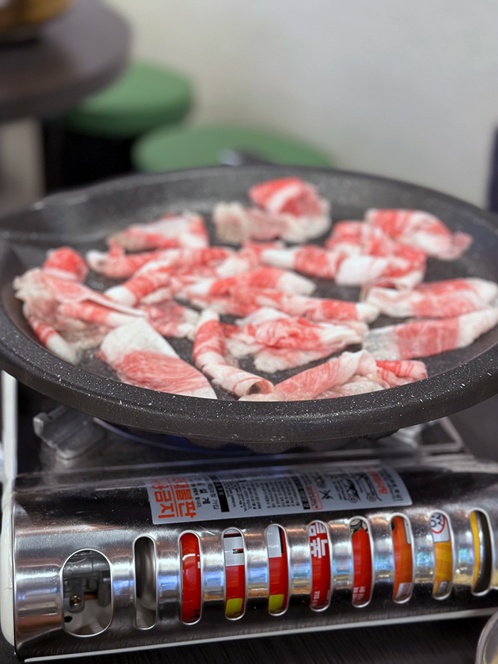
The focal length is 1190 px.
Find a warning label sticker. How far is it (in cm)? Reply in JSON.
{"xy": [272, 493], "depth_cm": 64.3}
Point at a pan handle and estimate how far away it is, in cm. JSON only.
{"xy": [242, 158], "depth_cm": 97.5}
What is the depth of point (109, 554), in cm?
61.2
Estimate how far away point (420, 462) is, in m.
0.677
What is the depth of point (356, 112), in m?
1.303
